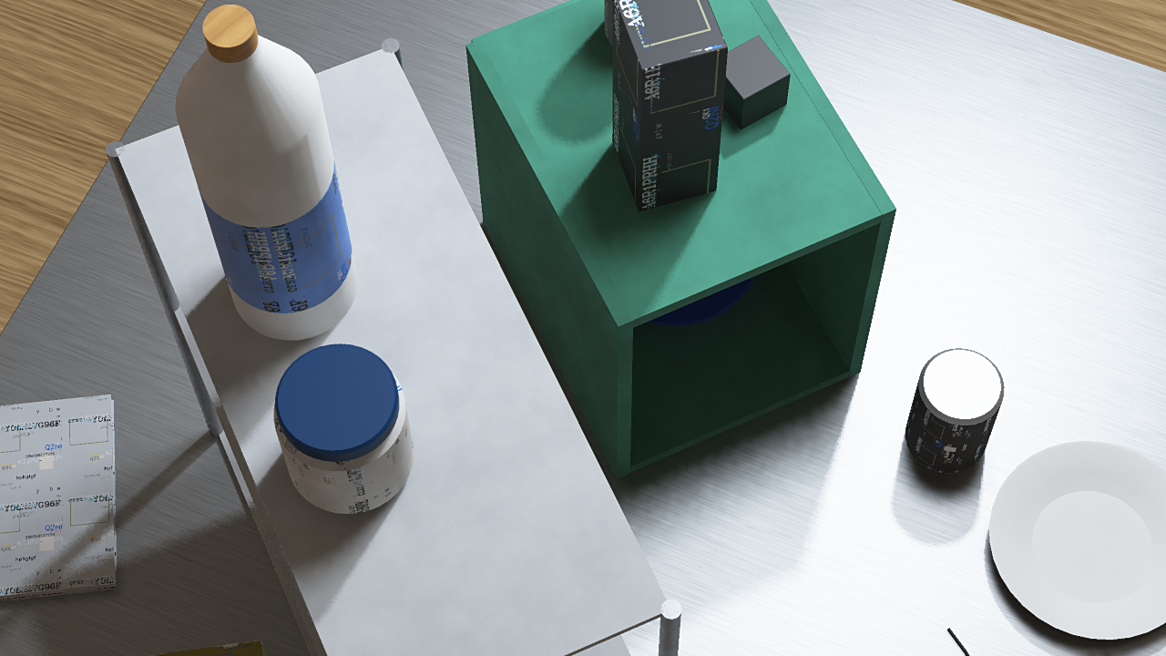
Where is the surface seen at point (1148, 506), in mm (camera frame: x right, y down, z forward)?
(501, 158, 2015)

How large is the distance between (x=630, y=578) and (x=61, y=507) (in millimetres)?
730

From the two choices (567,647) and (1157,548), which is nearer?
(567,647)

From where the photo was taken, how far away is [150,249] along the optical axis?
1756 mm

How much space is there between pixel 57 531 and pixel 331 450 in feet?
2.199

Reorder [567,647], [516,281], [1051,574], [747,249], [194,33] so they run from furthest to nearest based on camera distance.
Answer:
[194,33]
[516,281]
[1051,574]
[747,249]
[567,647]

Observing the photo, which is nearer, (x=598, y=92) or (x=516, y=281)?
(x=598, y=92)

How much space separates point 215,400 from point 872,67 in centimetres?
78.7

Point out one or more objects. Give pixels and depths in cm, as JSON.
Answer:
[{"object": "jar", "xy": [343, 428], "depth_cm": 142.9}, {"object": "plate", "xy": [1085, 538], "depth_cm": 200.6}]

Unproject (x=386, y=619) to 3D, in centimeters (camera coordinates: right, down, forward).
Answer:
(-12.7, 18.8, 147.1)

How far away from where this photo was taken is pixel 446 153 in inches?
86.69

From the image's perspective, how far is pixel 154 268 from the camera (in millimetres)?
1782

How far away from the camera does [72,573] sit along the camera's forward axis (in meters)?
1.991

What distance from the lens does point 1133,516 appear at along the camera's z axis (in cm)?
201.5

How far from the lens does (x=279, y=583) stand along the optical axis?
1.998m

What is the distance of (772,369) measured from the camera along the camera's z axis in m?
2.076

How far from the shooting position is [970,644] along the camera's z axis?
6.449 ft

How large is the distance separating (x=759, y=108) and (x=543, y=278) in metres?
0.264
